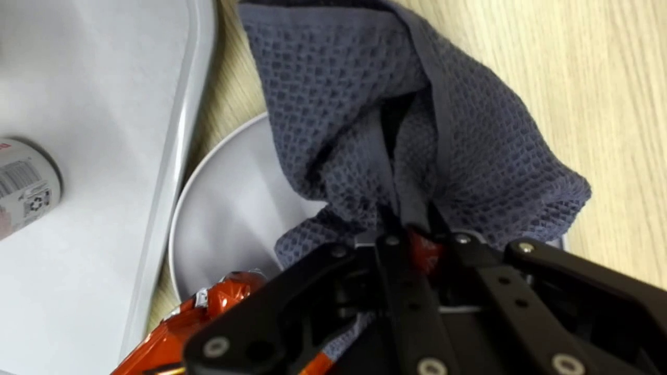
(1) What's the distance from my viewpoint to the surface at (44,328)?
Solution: 12.5 inches
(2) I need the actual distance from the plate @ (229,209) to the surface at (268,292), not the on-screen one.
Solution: 6.5 inches
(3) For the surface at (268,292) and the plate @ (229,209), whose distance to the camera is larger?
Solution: the plate @ (229,209)
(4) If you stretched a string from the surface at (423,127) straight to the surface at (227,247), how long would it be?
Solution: 6.9 inches
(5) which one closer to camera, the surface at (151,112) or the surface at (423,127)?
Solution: the surface at (423,127)
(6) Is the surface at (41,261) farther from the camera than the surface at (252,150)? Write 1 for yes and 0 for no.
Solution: 1
